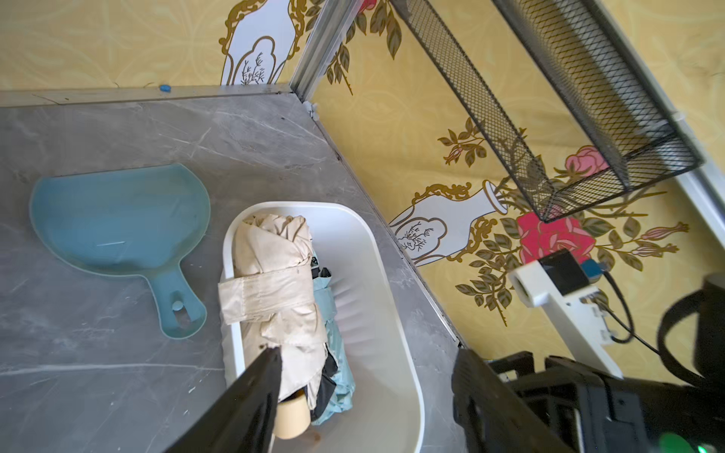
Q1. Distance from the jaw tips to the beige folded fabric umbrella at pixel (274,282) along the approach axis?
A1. 0.094 metres

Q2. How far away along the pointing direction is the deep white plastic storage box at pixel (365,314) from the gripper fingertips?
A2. 0.168 metres

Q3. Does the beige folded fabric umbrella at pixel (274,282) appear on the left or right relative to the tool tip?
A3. left

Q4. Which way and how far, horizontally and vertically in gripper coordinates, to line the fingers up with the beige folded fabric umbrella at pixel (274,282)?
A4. 0.070 metres to the left / 0.042 metres down

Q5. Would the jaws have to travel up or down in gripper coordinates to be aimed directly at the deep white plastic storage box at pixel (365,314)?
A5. down

